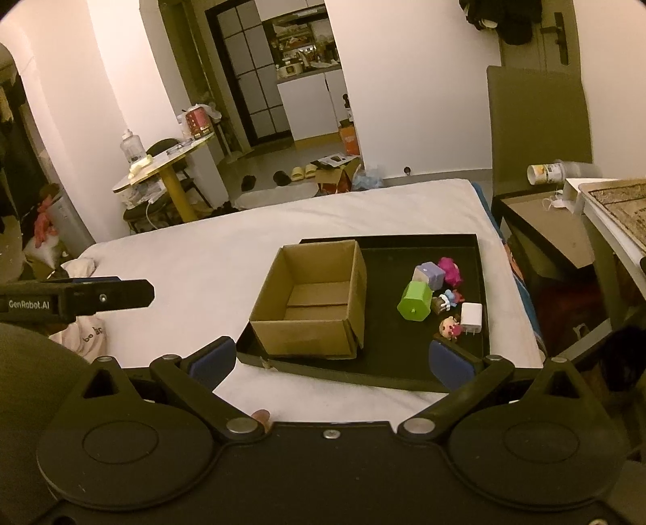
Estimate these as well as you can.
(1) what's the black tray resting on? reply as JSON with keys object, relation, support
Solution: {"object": "black tray", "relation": "on", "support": "white-covered surface"}
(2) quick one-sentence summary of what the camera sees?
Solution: A gripper faces a white-covered surface with a black tray holding an open cardboard box and some small colourful objects, with a room and kitchen area behind.
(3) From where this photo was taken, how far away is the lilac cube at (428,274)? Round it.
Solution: Roughly 52 centimetres.
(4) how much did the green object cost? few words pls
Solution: Can't tell from a photo.
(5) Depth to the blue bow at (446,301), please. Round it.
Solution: It's about 49 centimetres away.
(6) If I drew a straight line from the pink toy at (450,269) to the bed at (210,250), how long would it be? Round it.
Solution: Close to 69 centimetres.
